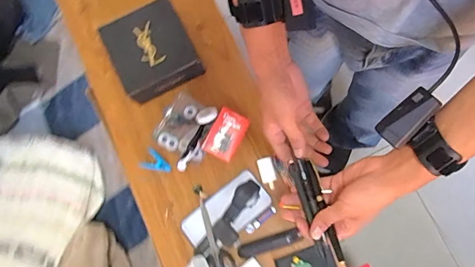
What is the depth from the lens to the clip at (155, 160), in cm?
73.3
